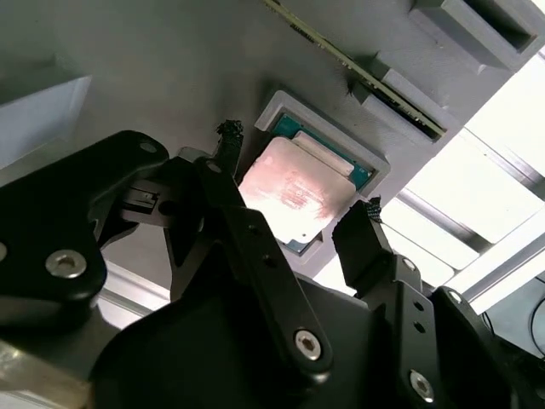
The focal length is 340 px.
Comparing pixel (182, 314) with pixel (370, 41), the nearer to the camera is pixel (182, 314).
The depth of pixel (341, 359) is 2.8 inches.
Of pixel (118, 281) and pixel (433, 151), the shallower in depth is pixel (433, 151).
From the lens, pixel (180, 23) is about 5.0 inches away.
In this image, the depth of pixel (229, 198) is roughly 3.9 inches.
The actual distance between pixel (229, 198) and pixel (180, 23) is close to 3.0 inches.
